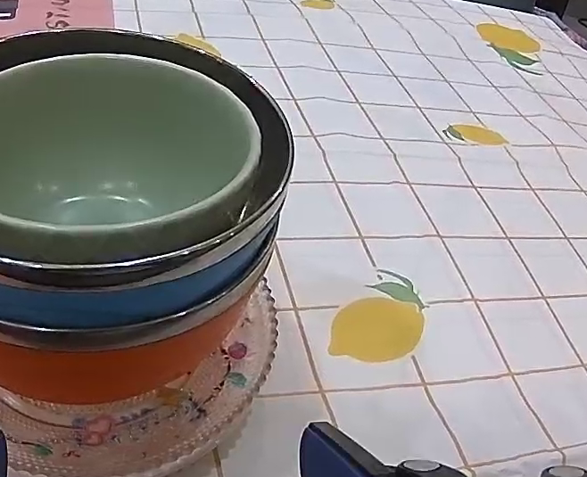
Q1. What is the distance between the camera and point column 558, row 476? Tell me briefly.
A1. Roughly 9.6 cm from the viewpoint.

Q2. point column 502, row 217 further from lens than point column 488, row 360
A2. Yes.

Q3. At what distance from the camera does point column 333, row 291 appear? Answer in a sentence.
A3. The depth is 31.3 cm.

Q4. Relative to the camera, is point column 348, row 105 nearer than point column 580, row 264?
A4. No.

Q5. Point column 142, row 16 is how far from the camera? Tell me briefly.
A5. Looks like 51.2 cm.

